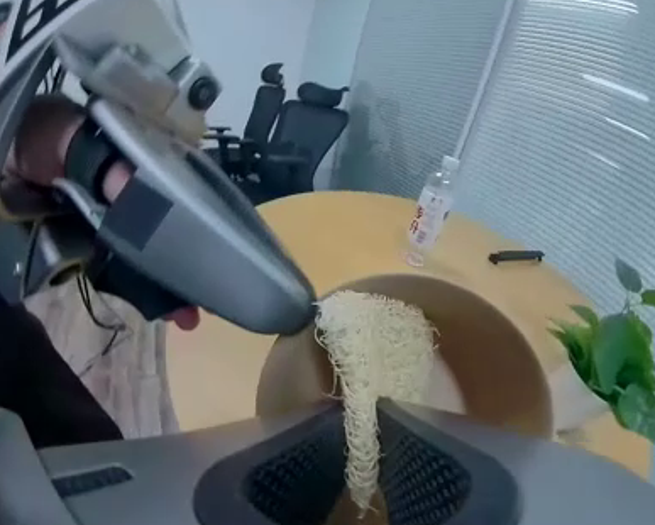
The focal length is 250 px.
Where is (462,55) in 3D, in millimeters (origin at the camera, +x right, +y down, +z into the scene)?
(585, -981, 902)

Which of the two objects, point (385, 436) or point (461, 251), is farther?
point (461, 251)

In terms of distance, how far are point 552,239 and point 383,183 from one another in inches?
43.12

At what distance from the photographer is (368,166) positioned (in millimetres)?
1716

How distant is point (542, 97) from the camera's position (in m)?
0.630

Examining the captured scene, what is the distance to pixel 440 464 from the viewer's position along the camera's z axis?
2.22 inches

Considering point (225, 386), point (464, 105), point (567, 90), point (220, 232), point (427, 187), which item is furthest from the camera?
point (464, 105)

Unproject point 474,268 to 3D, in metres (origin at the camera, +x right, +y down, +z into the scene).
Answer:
(0.354, 0.012, 0.553)

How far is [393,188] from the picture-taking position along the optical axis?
1504 millimetres

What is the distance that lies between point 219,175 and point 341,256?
0.392 meters

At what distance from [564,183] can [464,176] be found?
1.429 feet

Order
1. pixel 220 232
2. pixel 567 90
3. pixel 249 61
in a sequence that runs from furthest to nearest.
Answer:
pixel 249 61 > pixel 567 90 > pixel 220 232

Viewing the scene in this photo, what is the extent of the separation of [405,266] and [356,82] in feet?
5.860

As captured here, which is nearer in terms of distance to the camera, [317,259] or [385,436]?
[385,436]

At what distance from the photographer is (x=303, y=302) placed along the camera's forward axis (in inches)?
3.79

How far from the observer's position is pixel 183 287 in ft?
0.257

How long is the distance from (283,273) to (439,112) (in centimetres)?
137.4

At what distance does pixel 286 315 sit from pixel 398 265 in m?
0.455

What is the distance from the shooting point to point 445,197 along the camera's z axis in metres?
0.437

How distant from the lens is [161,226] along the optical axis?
7.1 cm

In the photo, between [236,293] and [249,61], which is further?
[249,61]

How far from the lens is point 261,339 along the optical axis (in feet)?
1.068

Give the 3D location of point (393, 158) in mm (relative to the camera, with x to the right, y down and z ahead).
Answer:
(389, -642, 1471)
